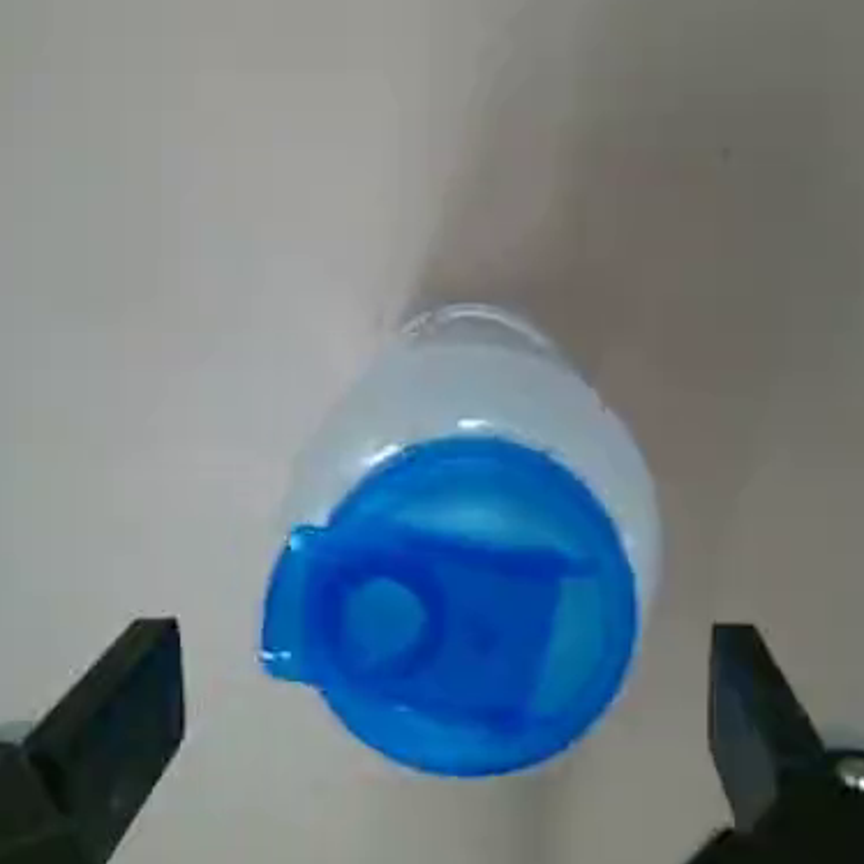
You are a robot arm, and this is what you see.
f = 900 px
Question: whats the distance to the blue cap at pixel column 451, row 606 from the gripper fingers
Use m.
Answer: ~0.011m.

